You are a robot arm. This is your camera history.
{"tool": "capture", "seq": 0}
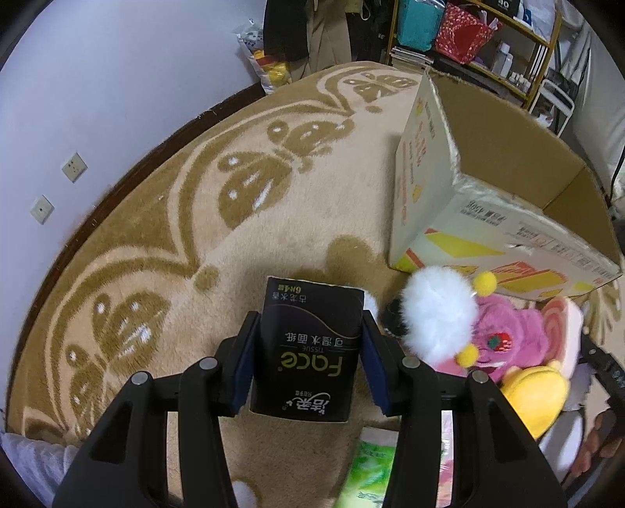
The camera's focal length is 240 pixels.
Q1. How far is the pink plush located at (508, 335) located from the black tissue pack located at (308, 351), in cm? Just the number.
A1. 13.3

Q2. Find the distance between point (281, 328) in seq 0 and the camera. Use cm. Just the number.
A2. 9.4

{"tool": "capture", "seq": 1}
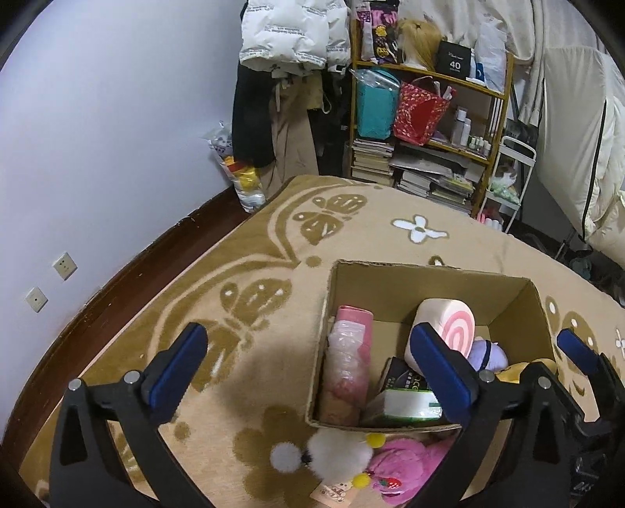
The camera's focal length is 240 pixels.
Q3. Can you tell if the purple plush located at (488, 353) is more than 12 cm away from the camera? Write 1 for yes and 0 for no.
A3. 1

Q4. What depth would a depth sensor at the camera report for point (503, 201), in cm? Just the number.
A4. 82.1

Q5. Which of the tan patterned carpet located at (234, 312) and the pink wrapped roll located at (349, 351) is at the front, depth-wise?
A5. pink wrapped roll

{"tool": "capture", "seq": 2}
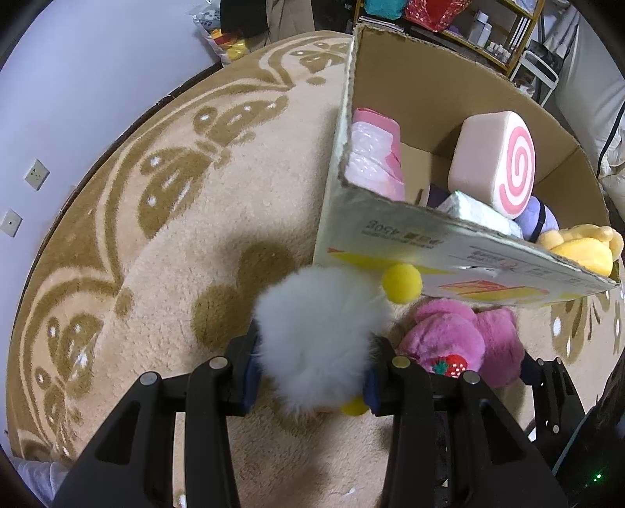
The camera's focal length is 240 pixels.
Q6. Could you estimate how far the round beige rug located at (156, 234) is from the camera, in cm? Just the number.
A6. 16.2

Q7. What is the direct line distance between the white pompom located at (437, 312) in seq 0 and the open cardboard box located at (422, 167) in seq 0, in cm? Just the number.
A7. 8.9

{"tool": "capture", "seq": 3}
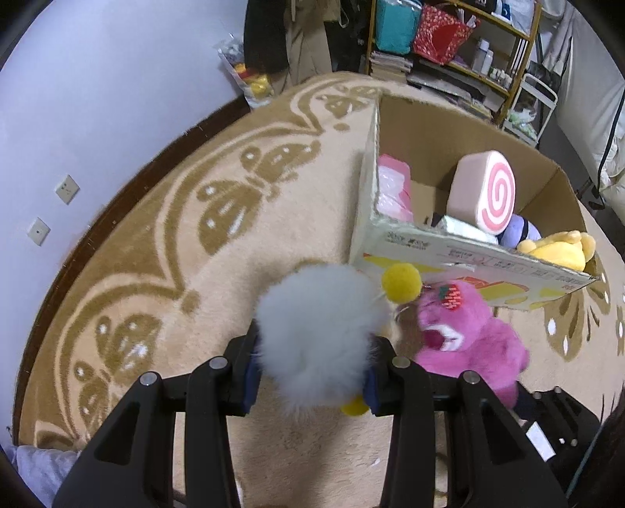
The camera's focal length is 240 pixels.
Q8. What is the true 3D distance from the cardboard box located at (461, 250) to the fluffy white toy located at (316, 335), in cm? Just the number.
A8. 9.4

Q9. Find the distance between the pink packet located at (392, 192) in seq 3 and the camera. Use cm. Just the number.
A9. 22.0

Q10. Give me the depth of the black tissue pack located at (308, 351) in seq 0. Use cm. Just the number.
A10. 9.2

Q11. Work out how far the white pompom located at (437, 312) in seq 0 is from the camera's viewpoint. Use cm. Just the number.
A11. 12.1

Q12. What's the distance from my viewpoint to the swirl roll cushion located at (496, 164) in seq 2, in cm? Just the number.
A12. 11.2

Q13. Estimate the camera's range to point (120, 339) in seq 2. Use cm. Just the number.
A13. 12.8

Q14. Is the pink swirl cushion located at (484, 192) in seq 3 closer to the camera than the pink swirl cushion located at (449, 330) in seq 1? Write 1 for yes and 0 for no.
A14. 1

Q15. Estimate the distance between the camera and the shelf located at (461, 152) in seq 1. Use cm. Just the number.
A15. 84.8

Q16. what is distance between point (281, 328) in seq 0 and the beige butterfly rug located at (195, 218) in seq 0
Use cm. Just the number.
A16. 17.4

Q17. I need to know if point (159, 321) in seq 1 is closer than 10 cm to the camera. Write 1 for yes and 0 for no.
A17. 0

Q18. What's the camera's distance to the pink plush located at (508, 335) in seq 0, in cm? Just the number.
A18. 11.1

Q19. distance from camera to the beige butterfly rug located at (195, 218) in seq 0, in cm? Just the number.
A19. 21.9

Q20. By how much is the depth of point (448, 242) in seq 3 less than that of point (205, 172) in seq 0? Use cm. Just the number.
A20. 13.3

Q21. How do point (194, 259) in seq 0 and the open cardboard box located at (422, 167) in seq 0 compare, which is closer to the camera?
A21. open cardboard box located at (422, 167) in seq 0

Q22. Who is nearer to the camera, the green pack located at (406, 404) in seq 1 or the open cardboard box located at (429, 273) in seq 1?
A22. green pack

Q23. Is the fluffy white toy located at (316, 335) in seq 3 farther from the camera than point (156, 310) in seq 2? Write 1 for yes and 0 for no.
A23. 0

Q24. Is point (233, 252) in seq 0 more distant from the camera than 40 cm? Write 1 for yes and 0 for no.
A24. 0

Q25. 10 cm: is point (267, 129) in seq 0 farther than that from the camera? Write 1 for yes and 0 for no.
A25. 1

